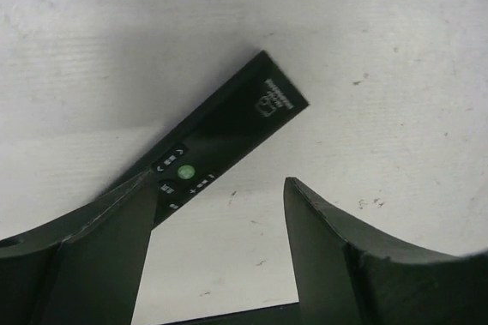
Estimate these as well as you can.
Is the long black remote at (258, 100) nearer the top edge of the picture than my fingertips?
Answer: Yes.
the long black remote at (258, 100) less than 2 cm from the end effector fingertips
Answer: No.
